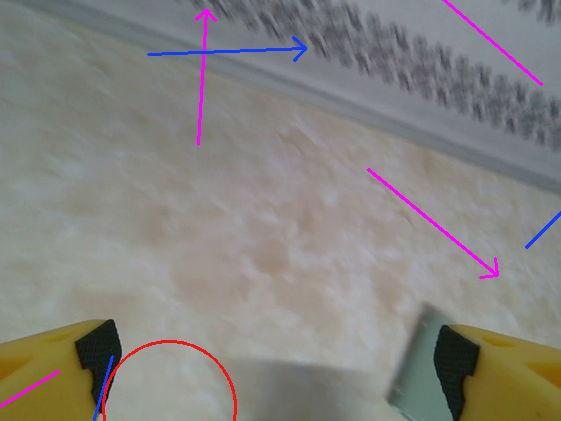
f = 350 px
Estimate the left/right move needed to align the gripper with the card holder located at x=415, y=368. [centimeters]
It comes to 14.0 centimetres right.

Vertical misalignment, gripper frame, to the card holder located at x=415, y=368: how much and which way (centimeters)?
Go 21.9 centimetres down.

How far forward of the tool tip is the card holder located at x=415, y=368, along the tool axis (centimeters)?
Something like 17.2 centimetres.

